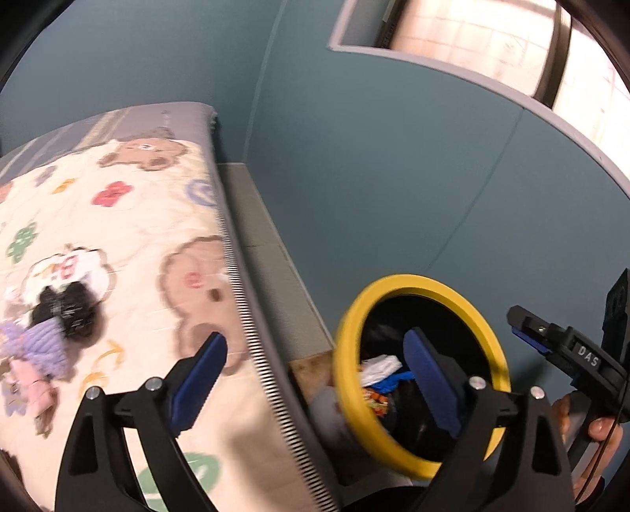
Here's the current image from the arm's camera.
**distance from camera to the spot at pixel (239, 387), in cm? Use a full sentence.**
Looking through the camera, the spot at pixel (239, 387) is about 18.9 cm away.

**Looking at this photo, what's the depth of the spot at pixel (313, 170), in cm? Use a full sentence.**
The estimated depth of the spot at pixel (313, 170) from the camera is 78.9 cm.

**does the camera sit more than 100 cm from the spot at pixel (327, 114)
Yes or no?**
no

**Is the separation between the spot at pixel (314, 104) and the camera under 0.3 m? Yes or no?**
no

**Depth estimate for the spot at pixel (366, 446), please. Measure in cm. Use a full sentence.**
Along the camera's viewing axis, the spot at pixel (366, 446) is 16.3 cm out.

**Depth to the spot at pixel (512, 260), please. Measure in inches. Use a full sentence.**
The estimated depth of the spot at pixel (512, 260) from the camera is 11.4 in.

